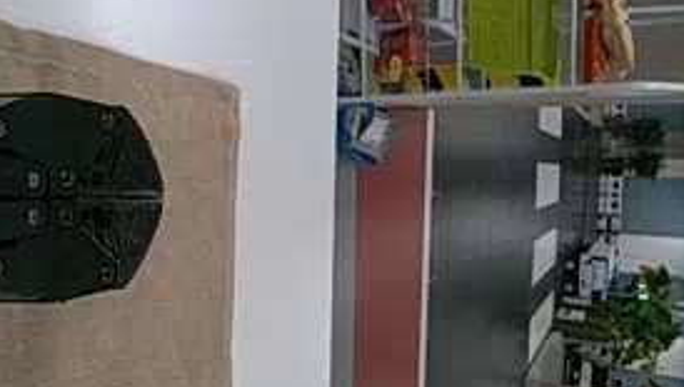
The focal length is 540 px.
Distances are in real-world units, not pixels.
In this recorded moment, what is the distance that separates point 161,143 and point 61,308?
0.374ft

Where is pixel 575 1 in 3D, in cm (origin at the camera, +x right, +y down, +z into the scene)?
(54.7, -45.0, 126.2)

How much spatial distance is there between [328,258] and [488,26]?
1.058 meters

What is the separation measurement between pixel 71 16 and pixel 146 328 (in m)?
0.189

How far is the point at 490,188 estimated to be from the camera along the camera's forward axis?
447.7cm

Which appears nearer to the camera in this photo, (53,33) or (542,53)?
(53,33)

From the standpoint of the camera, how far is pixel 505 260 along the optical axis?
5.076m

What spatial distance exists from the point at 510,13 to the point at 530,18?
5.3 centimetres

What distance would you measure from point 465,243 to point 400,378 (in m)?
1.276

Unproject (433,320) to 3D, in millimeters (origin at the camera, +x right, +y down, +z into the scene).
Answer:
(574, 802, 3397)

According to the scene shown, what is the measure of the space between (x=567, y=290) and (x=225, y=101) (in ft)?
31.093

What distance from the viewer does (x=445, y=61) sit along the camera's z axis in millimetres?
2086

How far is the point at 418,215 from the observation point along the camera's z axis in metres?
3.085

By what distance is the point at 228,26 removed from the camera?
395 mm

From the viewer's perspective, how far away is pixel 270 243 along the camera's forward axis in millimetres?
451

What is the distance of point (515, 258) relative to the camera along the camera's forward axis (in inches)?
217.49

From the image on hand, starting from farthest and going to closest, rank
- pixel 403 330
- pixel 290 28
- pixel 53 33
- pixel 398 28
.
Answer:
pixel 403 330, pixel 398 28, pixel 290 28, pixel 53 33

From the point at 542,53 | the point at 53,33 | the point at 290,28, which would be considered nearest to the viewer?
the point at 53,33

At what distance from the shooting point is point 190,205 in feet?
1.210

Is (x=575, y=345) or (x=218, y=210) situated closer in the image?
(x=218, y=210)

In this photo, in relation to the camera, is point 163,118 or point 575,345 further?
point 575,345

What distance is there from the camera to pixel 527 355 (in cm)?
628.5

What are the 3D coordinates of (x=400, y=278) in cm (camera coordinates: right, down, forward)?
(31.9, 46.1, 293.2)
